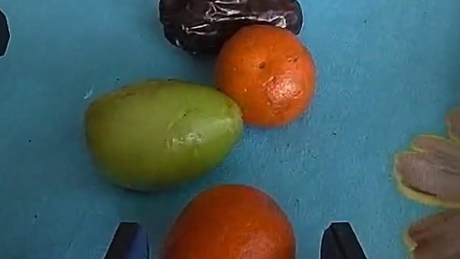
A card covers exactly one half of the image, left or right. Which half must it be if the green fruit at (153, 134) is hidden?
Left.

Which way, right or left, is the correct direction to pan the camera to centre the green fruit at (153, 134)?
Left.

